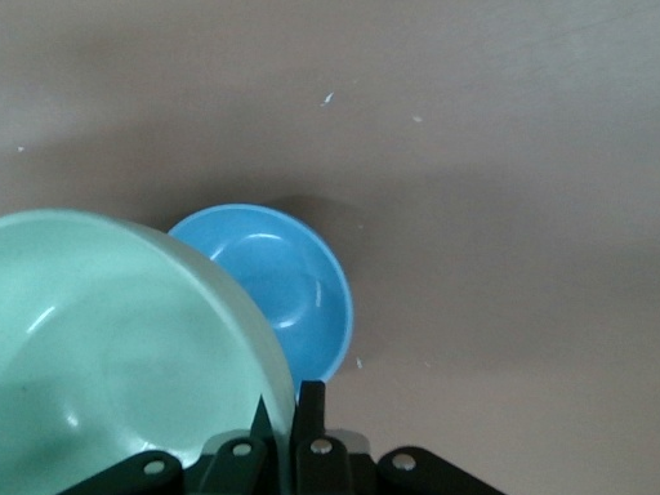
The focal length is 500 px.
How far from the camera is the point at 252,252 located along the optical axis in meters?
0.335

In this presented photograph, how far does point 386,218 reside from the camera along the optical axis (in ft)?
1.074

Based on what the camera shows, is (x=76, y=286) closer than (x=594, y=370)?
Yes

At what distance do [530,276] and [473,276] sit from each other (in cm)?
3.6

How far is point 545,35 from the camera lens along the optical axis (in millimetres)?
286

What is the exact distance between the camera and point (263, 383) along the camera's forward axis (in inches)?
4.87

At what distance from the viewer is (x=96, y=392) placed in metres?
0.181

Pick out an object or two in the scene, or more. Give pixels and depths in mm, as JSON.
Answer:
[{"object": "green bowl", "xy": [80, 355], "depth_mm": 178}, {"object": "blue bowl", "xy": [273, 277], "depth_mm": 336}]

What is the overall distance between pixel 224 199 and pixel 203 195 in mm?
16

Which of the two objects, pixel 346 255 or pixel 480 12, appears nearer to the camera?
pixel 480 12

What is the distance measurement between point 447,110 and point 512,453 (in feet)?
0.789

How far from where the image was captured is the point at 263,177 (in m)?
0.333

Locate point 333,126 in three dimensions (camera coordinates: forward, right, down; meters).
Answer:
(0.317, 0.002, -0.077)

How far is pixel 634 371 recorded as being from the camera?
32.8cm

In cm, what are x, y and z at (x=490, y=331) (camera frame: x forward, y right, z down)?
(33.6, 10.7, 5.6)

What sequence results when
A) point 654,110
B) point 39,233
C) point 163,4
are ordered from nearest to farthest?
1. point 39,233
2. point 654,110
3. point 163,4

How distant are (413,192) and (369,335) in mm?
104

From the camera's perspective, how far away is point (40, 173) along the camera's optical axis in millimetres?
358
